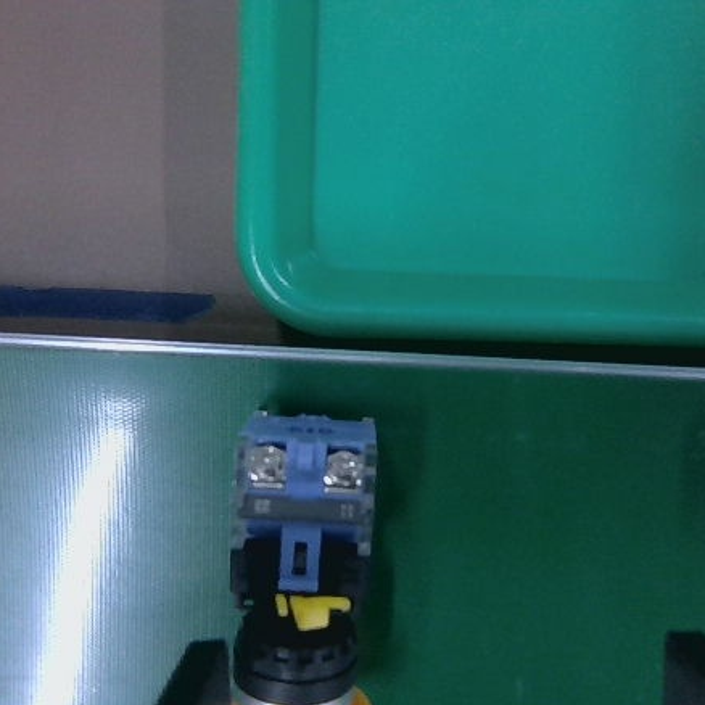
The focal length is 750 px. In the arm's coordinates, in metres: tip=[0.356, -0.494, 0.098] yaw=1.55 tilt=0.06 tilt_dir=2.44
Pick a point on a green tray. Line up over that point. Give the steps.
Green tray: pixel (646, 173)
Where the gripper would land: (426, 598)
Error right in the image ≈ 0.081 m
Error up in the image ≈ 0.121 m
Image right, in the arm's axes = (cos(yaw), sin(yaw)) = (cos(1.55), sin(1.55)) = (0.021, 1.000)
Image up, in the arm's axes = (-sin(yaw), cos(yaw)) = (-1.000, 0.021)
Move = error right × image right + error up × image up = 0.081 × (0.021, 1.000) + 0.121 × (-1.000, 0.021) = (-0.119, 0.084) m
Goal = tip + move = (0.356, -0.494) + (-0.119, 0.084) = (0.237, -0.410) m
Length of the move = √((-0.119)² + 0.084²) = 0.146 m
Lined up before moving (within 0.02 m)? 0.146 ≥ 0.02, so no
